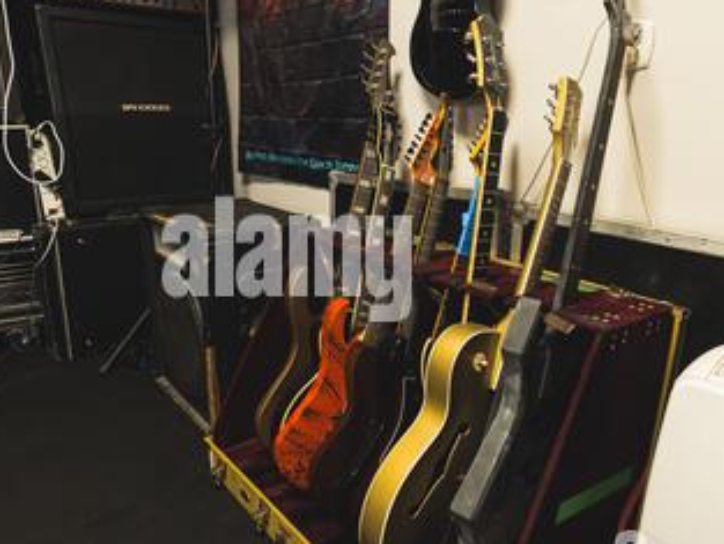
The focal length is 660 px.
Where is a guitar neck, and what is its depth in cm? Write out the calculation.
Pixel: (593, 174)
Edges: (560, 309), (618, 24)
Size in pixels = sqrt((618 - 560)**2 + (309 - 24)**2) = 291 px
Actual size ~ 49.2 cm
Depth = focal length * actual size / size in pixels = 660 * 49.2 / 291 = 111.6 cm
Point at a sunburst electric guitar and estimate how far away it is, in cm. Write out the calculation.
Pixel: (362, 211)
Edges: (269, 447), (394, 49)
Size in pixels = sqrt((394 - 269)**2 + (447 - 49)**2) = 417 px
Actual size ~ 95.2 cm
Depth = focal length * actual size / size in pixels = 660 * 95.2 / 417 = 150.7 cm
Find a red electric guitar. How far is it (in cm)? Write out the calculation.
Pixel: (357, 353)
Edges: (311, 491), (449, 107)
Size in pixels = sqrt((449 - 311)**2 + (491 - 107)**2) = 408 px
Actual size ~ 84.0 cm
Depth = focal length * actual size / size in pixels = 660 * 84.0 / 408 = 135.9 cm
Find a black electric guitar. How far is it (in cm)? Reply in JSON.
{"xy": [530, 357], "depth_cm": 99.8}
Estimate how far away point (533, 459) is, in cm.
103.8
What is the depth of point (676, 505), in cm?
99.0
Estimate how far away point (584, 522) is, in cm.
109.9
